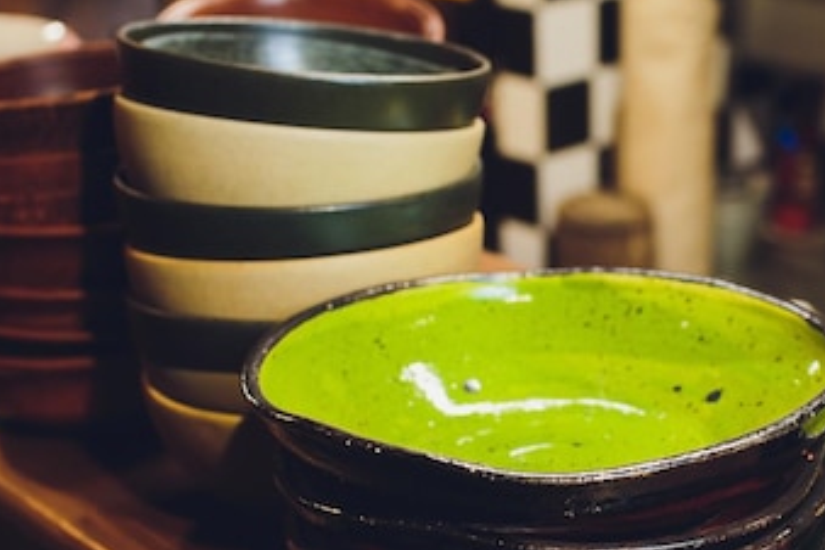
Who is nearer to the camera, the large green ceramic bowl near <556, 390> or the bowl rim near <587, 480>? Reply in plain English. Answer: Pretty sure it's the bowl rim.
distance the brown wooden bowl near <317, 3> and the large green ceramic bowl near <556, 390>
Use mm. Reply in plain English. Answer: Around 378 millimetres.
